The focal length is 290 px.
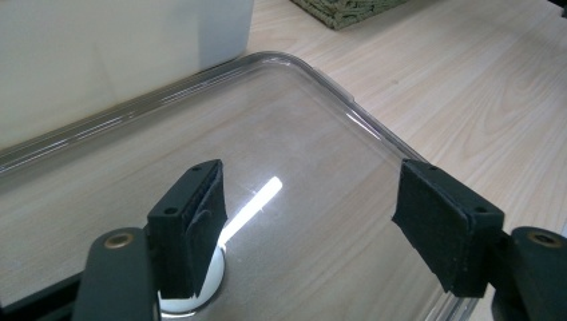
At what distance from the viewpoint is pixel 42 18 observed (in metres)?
0.117

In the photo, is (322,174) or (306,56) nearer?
(322,174)

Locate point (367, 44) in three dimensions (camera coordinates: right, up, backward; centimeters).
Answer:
(7.8, 10.9, -27.1)

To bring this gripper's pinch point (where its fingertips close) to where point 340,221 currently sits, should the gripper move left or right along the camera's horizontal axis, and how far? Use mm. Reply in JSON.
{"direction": "right", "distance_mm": 21}

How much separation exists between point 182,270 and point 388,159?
157mm

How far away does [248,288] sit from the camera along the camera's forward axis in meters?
0.132

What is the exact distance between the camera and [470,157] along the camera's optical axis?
0.688 feet

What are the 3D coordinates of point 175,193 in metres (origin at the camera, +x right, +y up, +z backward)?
(-0.028, -0.008, -0.075)

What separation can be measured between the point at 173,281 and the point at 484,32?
0.410m

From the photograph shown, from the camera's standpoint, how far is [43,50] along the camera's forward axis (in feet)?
0.411

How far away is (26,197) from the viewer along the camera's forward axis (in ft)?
0.448

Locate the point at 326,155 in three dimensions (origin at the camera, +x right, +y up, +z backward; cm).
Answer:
(2.7, 0.3, -18.4)

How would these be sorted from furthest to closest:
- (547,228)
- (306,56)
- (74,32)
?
(306,56), (547,228), (74,32)

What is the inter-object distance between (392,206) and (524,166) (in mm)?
126

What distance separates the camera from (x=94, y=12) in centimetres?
12.8

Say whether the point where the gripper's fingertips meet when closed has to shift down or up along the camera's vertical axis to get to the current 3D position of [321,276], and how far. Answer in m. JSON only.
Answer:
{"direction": "down", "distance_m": 0.049}

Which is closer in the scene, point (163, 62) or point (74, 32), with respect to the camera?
point (74, 32)

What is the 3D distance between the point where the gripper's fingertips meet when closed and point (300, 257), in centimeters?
5.1

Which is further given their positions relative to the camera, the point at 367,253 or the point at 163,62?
the point at 163,62

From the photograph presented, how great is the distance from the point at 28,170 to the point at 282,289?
0.455 feet

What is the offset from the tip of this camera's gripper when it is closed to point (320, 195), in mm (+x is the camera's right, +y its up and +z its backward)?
(11, -13, -53)

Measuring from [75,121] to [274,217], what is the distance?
0.124 meters

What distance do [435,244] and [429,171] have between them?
21 millimetres

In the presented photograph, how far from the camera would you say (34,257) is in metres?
0.124

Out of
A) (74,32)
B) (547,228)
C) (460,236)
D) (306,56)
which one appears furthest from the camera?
(306,56)

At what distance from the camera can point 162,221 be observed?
0.215 feet

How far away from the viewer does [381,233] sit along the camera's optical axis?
0.525 ft
